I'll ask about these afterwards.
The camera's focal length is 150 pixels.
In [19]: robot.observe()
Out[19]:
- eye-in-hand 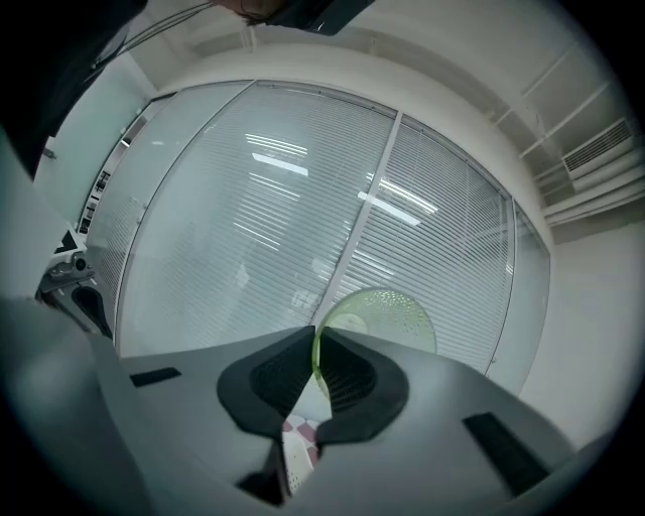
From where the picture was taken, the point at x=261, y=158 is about 25 in away.
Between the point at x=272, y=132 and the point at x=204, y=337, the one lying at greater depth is the point at x=272, y=132.
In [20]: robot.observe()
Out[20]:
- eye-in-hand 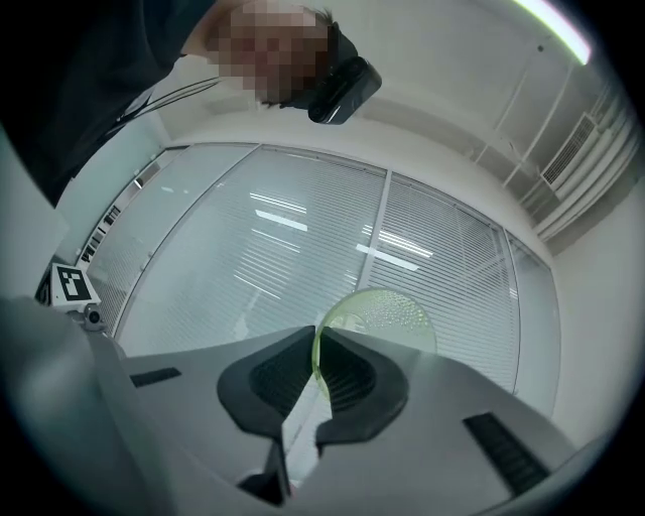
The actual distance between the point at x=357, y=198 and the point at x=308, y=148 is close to 25 in.
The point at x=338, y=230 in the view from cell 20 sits 29 in from the camera.
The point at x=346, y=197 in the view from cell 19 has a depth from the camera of 24 in.
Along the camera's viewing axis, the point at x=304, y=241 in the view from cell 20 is 27 in out.
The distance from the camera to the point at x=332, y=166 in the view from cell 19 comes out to 25 in.
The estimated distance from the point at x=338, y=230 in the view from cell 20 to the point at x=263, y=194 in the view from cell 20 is 20 in.
